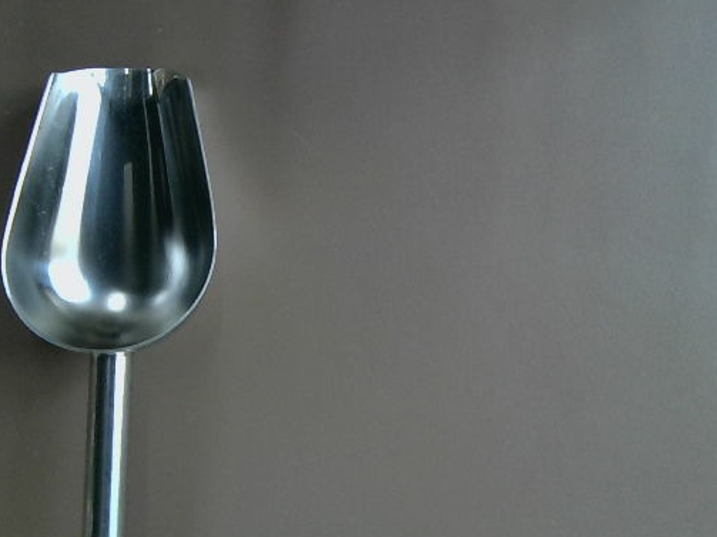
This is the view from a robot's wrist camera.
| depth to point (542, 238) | 35.5 cm |
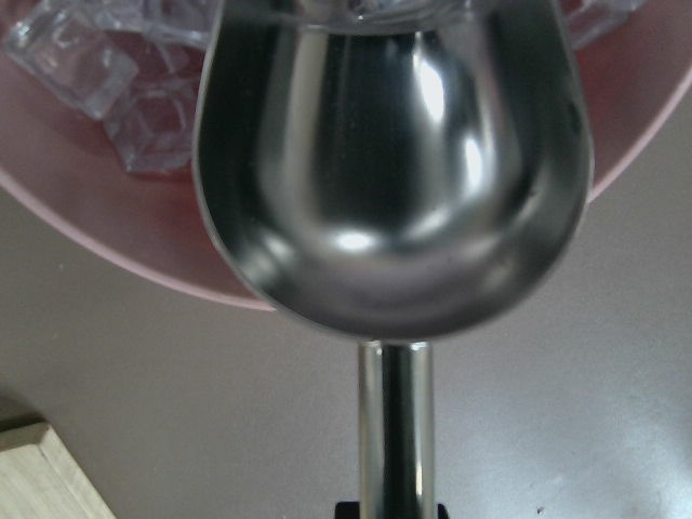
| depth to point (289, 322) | 26.3 cm |
